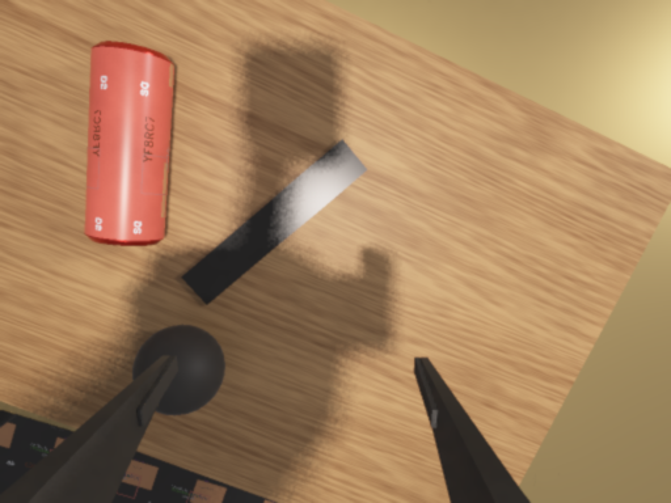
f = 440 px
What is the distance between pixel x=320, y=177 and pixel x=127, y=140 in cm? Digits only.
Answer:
13.9
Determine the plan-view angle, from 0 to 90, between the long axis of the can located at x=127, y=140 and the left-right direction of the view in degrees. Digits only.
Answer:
83
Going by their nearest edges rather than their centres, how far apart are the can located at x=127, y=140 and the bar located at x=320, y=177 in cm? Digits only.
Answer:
3.3
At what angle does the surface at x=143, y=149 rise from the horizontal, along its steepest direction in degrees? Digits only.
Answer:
41
